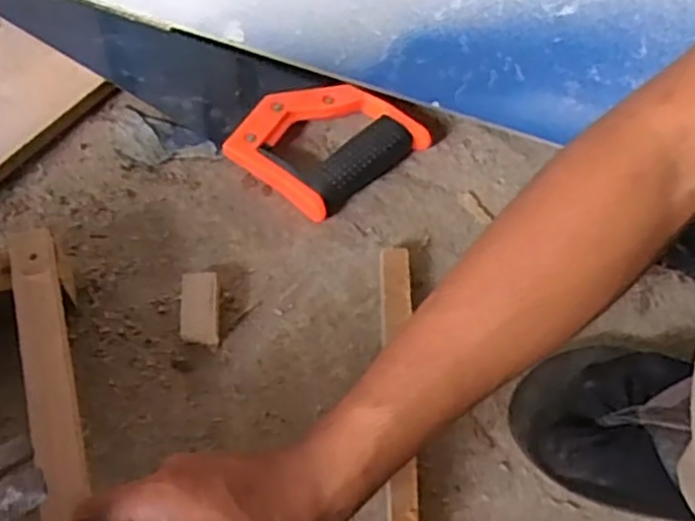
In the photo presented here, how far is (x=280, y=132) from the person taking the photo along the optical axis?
0.584 m

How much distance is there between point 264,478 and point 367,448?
0.054 m

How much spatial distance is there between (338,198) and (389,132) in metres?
0.074

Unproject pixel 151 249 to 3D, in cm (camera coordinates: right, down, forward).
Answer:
(-14.9, -0.8, 53.7)

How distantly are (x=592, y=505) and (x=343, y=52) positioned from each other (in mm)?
398

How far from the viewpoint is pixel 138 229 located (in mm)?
545

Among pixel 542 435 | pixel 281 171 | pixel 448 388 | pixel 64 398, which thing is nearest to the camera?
pixel 448 388

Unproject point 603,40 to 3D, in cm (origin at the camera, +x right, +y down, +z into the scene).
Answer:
(22.4, -19.4, 64.7)

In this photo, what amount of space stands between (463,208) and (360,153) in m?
0.094

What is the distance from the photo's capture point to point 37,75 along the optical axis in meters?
0.568

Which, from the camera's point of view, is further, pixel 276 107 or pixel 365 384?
pixel 276 107

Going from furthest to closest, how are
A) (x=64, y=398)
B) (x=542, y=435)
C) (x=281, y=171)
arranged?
(x=281, y=171) → (x=542, y=435) → (x=64, y=398)

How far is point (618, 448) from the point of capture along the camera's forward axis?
46.6 cm

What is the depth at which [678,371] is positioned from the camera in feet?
1.620

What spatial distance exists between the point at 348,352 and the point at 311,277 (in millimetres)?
65

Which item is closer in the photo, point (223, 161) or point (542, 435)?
point (542, 435)

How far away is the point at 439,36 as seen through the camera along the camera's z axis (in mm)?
630

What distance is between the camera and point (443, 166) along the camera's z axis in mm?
607

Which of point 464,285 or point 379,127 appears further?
point 379,127

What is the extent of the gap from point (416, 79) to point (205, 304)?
263 mm

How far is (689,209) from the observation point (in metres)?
0.370

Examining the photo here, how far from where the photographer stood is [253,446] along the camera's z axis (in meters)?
0.481

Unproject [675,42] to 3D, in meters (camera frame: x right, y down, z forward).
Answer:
(0.286, -0.192, 0.650)
